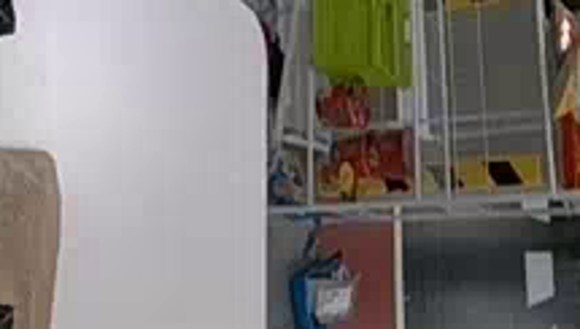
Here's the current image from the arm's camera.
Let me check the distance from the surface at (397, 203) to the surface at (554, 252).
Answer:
7.37 metres
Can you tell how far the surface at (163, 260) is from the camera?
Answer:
0.38 metres
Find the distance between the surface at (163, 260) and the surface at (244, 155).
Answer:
0.13 metres
